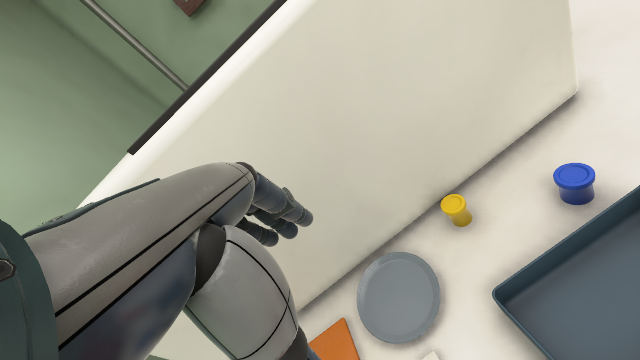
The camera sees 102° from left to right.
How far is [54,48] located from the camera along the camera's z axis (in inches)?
53.20

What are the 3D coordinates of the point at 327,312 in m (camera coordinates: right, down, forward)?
(0.015, 0.260, 0.513)

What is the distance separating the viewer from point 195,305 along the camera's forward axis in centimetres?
7.3

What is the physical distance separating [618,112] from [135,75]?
229.1 centimetres

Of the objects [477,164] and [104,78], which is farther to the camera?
[104,78]

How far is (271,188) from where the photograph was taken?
0.15 meters

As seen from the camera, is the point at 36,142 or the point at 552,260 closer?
the point at 552,260

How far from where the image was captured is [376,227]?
0.48 m

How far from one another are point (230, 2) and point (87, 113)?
3.684 feet

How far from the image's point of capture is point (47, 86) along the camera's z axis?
1.12m

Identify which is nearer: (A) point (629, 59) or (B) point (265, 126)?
(B) point (265, 126)

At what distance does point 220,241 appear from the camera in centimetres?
7.9

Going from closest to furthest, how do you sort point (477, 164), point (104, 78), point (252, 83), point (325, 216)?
point (252, 83)
point (325, 216)
point (477, 164)
point (104, 78)

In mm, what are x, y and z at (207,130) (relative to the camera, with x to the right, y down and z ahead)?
(-140, -62, 325)

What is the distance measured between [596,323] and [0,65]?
179.1cm

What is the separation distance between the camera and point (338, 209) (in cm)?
44.1

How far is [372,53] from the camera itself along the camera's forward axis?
0.33m

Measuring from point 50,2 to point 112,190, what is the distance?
2042 millimetres

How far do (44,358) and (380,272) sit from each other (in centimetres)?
49.7

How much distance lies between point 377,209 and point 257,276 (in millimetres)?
404

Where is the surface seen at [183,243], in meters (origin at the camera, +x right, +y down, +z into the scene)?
(-0.035, 0.016, 0.068)

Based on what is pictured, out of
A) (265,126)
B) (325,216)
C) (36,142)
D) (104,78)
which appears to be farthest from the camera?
(104,78)

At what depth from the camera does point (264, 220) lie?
0.19 metres
